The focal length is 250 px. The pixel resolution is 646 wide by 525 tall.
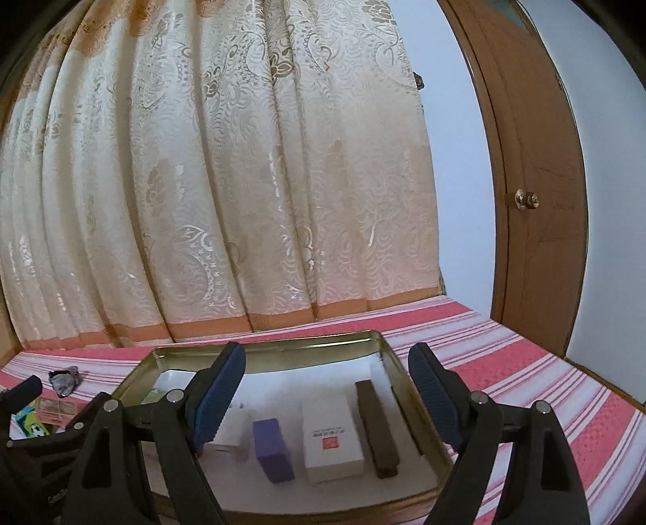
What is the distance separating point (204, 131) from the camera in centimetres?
33.2

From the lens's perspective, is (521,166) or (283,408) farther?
(521,166)

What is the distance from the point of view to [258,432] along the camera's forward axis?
0.494 ft

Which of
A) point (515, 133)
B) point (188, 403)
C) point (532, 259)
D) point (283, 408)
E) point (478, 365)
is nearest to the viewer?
point (188, 403)

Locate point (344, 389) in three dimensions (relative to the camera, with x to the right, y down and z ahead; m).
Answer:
(0.019, 0.117, 0.242)

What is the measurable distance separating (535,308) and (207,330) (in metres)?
1.003

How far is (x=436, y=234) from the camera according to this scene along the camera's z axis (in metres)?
0.424

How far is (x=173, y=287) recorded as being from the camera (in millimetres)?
360

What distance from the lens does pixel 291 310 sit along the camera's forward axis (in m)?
0.415

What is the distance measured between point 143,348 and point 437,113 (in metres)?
0.795

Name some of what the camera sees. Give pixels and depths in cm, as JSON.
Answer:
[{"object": "white box", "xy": [331, 436], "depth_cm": 15.8}, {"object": "purple block", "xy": [273, 448], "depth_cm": 13.5}, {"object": "dark bar", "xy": [375, 428], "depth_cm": 16.1}]

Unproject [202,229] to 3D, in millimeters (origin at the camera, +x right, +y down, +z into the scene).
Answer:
(-188, -74, 339)

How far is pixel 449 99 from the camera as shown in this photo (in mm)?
439

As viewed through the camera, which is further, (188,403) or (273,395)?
(273,395)

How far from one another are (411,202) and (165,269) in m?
0.431

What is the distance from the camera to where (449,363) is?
0.880 ft

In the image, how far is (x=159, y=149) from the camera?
11.22 inches

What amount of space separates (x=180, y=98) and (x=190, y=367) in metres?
0.397
